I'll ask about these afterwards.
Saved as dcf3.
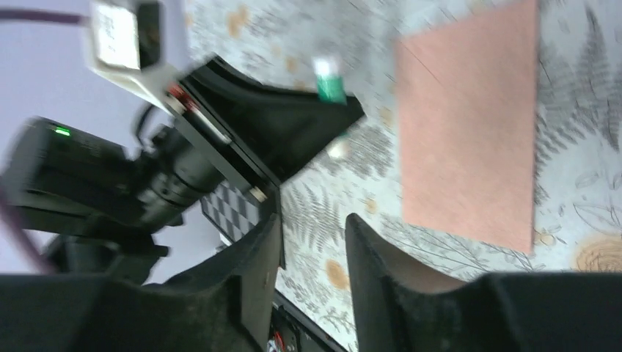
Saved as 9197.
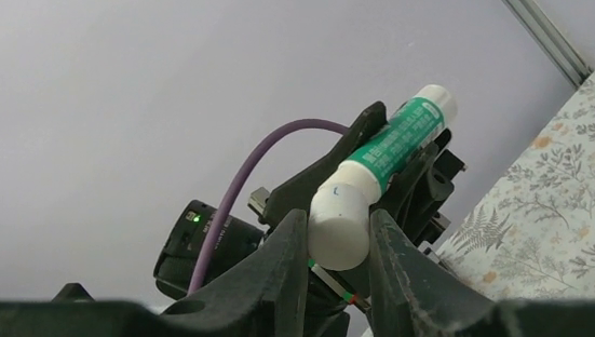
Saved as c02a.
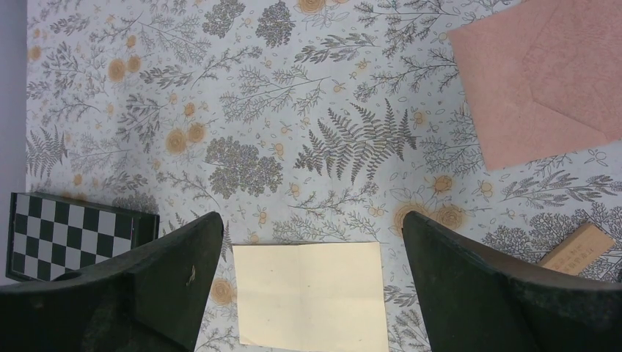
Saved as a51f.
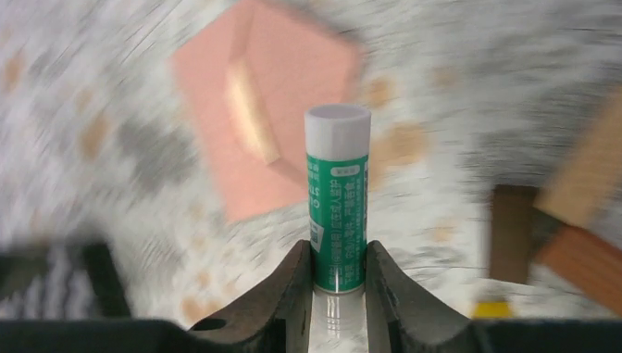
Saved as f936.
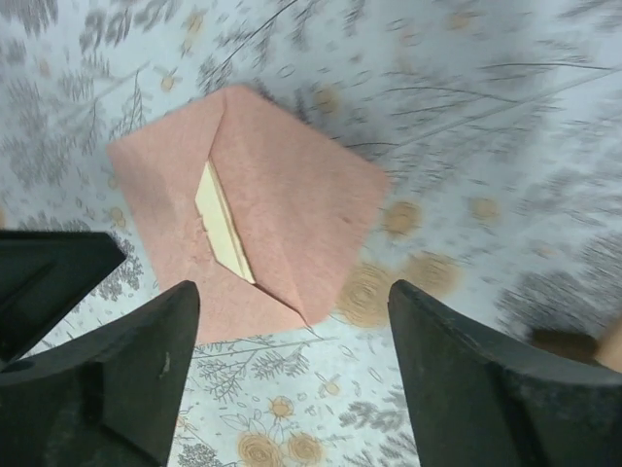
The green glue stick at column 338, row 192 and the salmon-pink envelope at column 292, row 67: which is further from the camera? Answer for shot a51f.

The salmon-pink envelope

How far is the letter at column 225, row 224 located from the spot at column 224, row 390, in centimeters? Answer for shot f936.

About 13.9 cm

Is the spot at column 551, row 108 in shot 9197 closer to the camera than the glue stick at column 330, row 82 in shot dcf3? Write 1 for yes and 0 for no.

0

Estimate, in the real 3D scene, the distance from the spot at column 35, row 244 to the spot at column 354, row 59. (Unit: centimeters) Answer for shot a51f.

About 63.1 cm

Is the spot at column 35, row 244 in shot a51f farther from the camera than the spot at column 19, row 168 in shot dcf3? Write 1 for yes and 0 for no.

1

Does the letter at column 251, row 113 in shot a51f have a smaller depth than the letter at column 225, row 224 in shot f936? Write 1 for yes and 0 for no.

0

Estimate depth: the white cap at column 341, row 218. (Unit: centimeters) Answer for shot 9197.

About 13.7 cm

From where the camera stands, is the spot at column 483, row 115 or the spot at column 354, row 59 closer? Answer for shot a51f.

The spot at column 483, row 115

